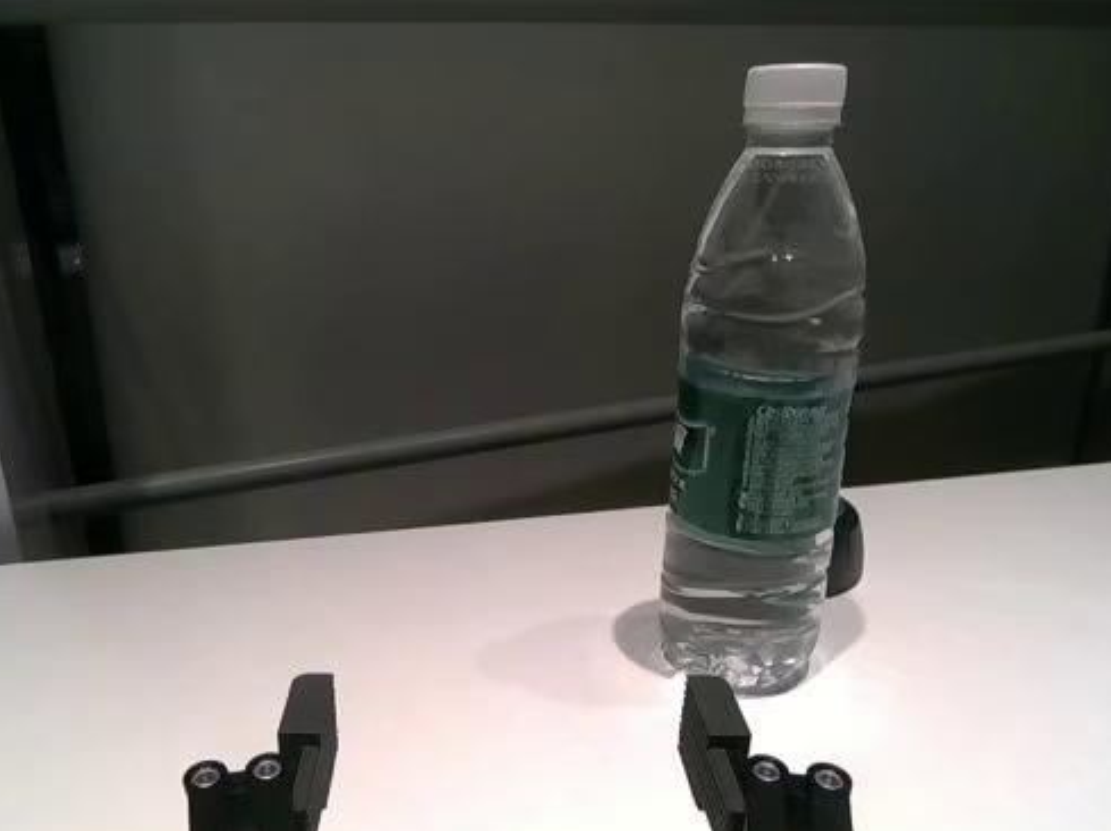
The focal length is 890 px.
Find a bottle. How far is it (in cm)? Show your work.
Pixel: (775, 284)
Edge pixels: (743, 693), (791, 64)
Size in pixels = sqrt((791 - 743)^2 + (693 - 64)^2) = 631 px
Real size: about 21.4 cm
Distance from the camera = focal length * real size / size in pixels = 890 * 21.4 / 631 = 30.2 cm
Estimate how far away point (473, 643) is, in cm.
37.3
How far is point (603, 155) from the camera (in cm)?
88.4
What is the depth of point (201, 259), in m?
0.804
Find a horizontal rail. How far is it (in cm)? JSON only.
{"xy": [135, 493], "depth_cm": 67.6}
